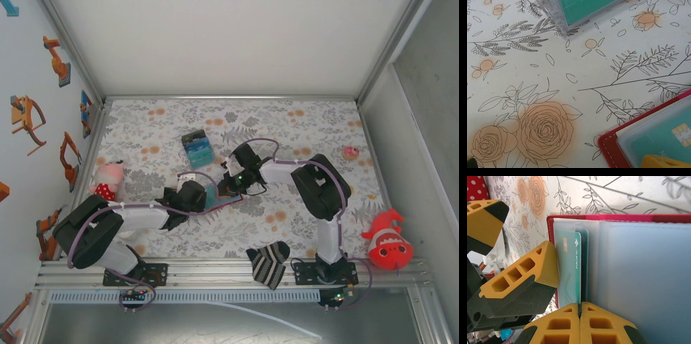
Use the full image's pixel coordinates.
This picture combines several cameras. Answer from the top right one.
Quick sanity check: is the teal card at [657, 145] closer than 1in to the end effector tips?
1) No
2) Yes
1
